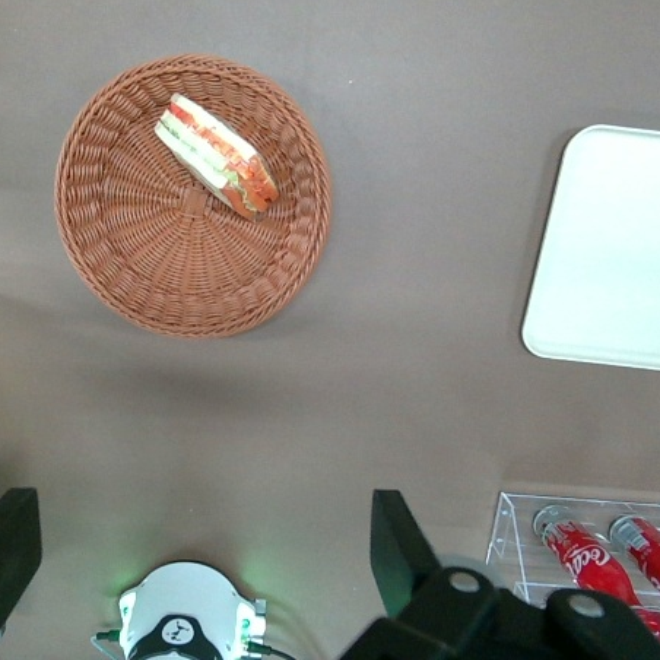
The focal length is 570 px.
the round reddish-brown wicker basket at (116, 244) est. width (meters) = 0.29
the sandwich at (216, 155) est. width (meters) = 0.05
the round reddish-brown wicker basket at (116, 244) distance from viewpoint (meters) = 0.65
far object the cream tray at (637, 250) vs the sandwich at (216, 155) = cream tray
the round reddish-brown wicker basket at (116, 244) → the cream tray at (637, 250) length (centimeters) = 59
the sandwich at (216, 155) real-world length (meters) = 0.15
